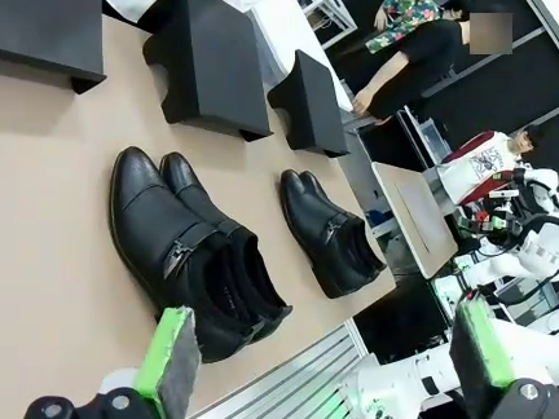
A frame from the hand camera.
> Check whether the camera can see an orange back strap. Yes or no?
No.
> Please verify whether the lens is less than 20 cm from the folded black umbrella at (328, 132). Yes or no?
No folded black umbrella in view.
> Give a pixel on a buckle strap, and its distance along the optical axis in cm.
(183, 256), 48.1 cm
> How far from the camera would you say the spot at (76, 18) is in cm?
About 48.7 cm.
